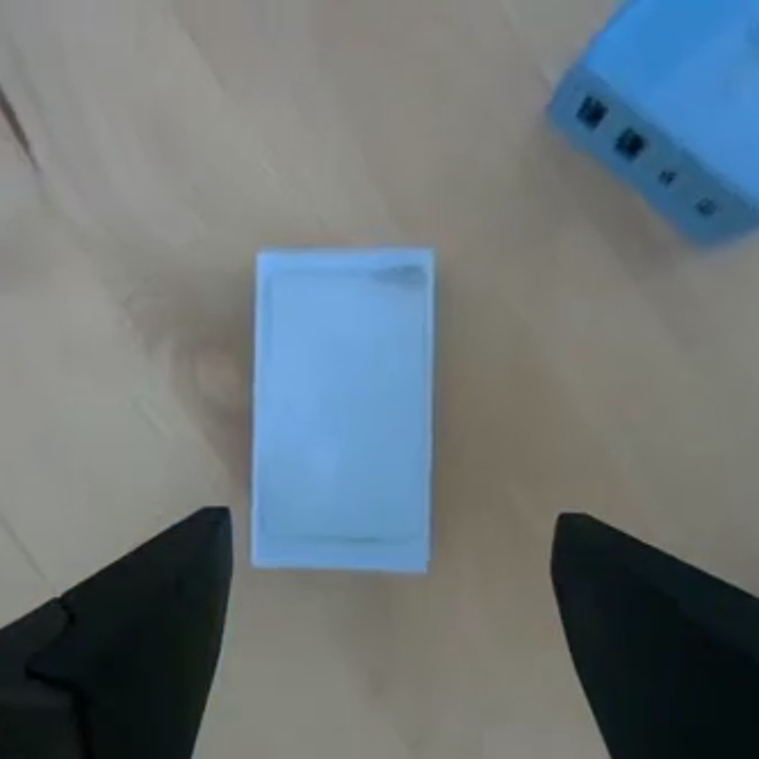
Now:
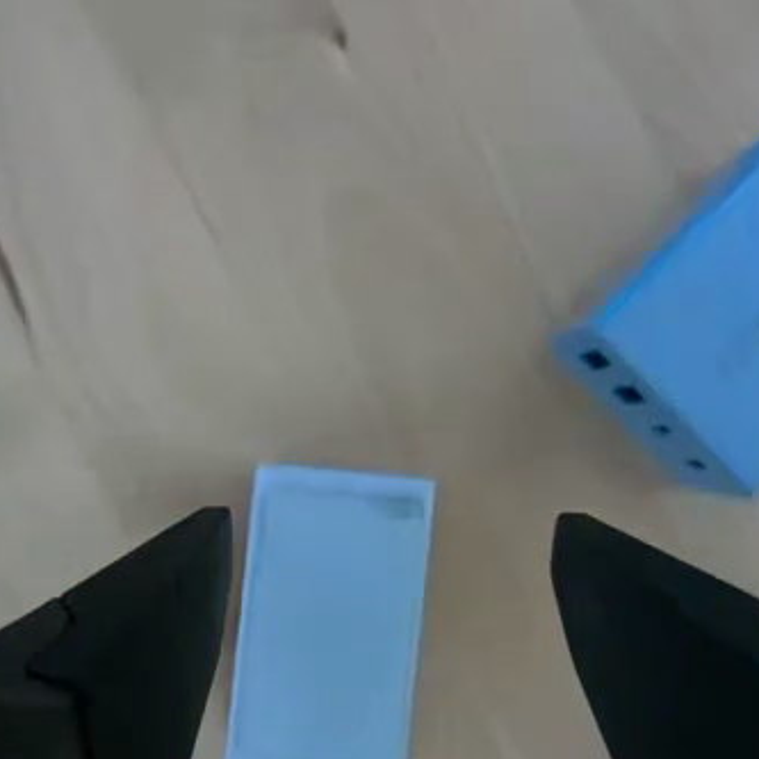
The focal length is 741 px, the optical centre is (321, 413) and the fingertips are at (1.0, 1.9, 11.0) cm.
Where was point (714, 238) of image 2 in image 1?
out of view
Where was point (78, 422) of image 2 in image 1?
[90, 243]
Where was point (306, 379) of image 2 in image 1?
[303, 177]
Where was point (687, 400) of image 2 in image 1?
[688, 127]
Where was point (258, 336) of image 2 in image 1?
[253, 140]
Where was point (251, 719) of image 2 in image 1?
[273, 499]
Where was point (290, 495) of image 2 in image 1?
[292, 277]
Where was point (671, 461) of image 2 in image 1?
[679, 212]
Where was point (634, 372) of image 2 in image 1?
[630, 109]
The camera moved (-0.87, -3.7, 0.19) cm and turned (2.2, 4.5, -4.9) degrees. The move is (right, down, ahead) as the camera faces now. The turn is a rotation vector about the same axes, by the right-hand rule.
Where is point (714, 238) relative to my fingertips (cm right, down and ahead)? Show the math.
In image 1: out of view, so can't triangulate
Depth by eye: about 13.0 cm
Right of the camera = (x - centre x) * depth / focal length = (714 - 321) * 13.0 / 741 = 6.9 cm
Down from the camera = (y - centre y) * depth / focal length = (238 - 413) * 13.0 / 741 = -3.1 cm
Offset = (right, down, depth) - fingertips = (6.9, -3.1, 13.0) - (1.0, 1.9, 11.0) = (5.9, -5.0, 2.0) cm
Between the fingers? no
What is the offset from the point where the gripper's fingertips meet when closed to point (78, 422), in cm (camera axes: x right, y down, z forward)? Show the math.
In image 1: (90, 243)
Lens distortion: small
With the camera's turn undone = (90, 243) rotated by (-2.2, -4.5, 4.9) degrees = (41, 247)
Parallax in y = 247 - 422 = -175 px
Pixels from centre = 247 - 413 = -166 px
Depth = (focal length * move down - pixels from centre * move ahead) / parallax = (741 * (-3.7) - (-166) * 0.19) / (-175) = (-2741.7 - (-31.54)) / (-175) = -2710.16 / (-175) = 15.5 cm
Right of the camera = (x - centre x) * depth / focal length = (78 - 321) * 15.5 / 741 = -5.1 cm
Down from the camera = (y - centre y) * depth / focal length = (422 - 413) * 15.5 / 741 = 0.2 cm
Offset = (right, down, depth) - fingertips = (-5.1, 0.2, 15.5) - (1.0, 1.9, 11.0) = (-6.1, -1.7, 4.5) cm
Between the fingers? no
